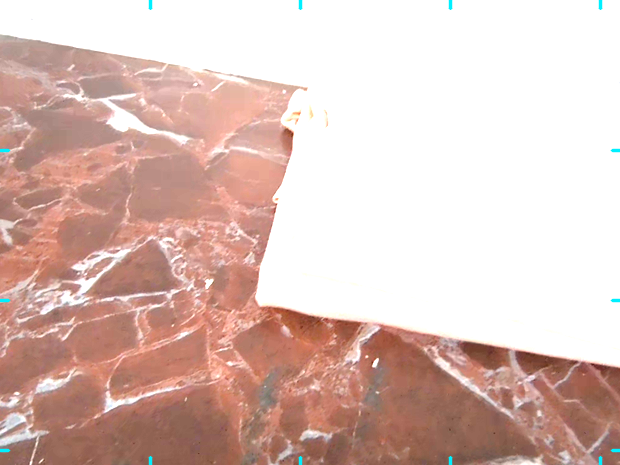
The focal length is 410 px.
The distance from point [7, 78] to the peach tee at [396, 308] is 352 millimetres.
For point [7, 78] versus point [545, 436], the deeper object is point [7, 78].
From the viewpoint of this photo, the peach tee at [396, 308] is 217 millimetres away.
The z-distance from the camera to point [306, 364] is 213 millimetres.
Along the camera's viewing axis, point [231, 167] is 314 millimetres out.
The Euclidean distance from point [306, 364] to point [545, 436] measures 126 millimetres.
